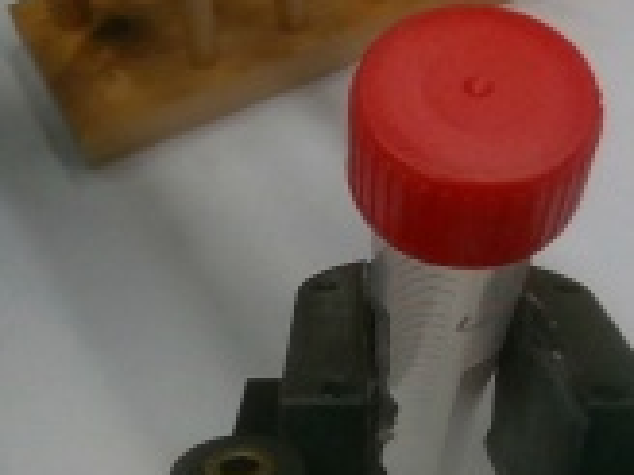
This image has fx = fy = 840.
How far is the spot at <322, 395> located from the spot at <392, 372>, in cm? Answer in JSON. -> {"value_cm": 1.6}
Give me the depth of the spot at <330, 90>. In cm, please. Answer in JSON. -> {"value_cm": 27.4}
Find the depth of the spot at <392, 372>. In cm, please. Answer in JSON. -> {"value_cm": 8.9}
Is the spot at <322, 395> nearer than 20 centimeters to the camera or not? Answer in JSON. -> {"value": true}
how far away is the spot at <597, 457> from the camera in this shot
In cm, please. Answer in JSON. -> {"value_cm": 7.1}
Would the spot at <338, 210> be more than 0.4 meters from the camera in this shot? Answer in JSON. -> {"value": false}
